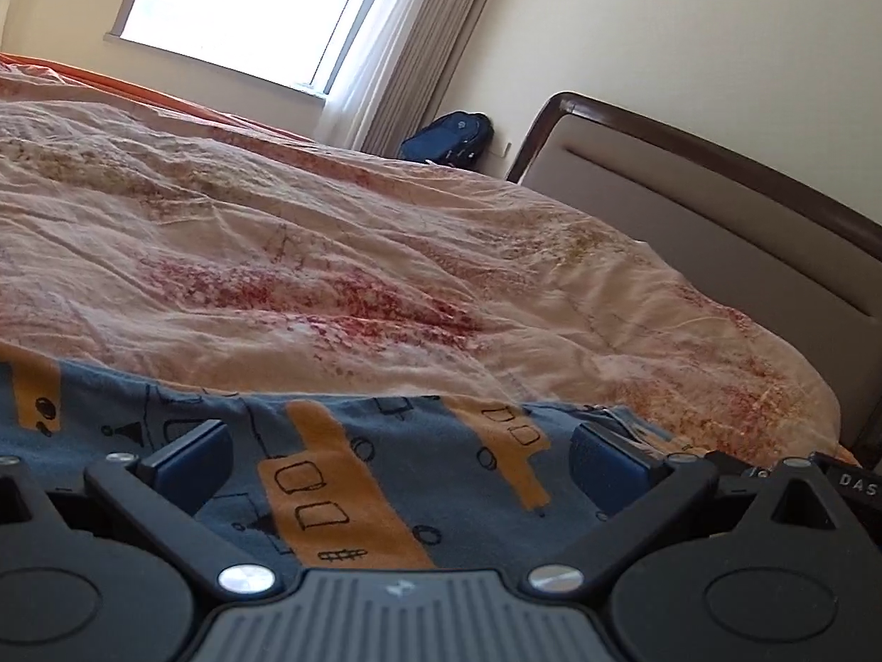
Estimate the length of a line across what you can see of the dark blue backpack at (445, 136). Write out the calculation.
True span ≈ 37.8 cm
Opposite edges: (417, 133), (489, 143)
Span in pixels = √((489 − 417)² + (143 − 133)²) = 73 px
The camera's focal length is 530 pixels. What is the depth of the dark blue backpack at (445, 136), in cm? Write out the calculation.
Depth = focal length × true span / span in pixels = 530 × 37.8 / 73 = 274.4 cm
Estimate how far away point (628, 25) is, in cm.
190.6
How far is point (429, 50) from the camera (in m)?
2.78
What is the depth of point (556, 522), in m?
0.20
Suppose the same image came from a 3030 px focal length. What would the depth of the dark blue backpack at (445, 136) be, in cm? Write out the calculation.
Depth = focal length × true span / span in pixels = 3030 × 37.8 / 73 = 1569.0 cm
